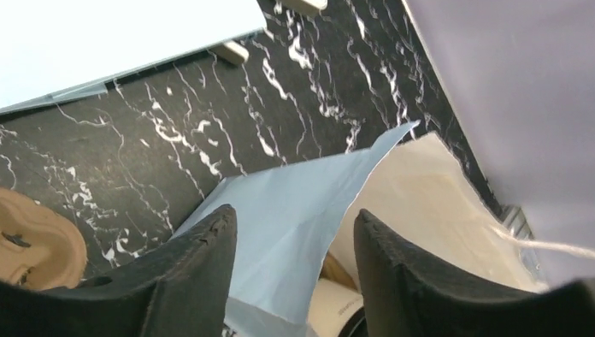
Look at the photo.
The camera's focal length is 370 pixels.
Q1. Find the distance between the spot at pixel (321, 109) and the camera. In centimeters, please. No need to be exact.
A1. 48 centimeters

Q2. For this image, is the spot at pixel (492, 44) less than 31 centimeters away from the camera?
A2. no

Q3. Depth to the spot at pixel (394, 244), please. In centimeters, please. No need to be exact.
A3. 10 centimeters

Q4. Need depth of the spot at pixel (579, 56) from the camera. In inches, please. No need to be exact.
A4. 20 inches

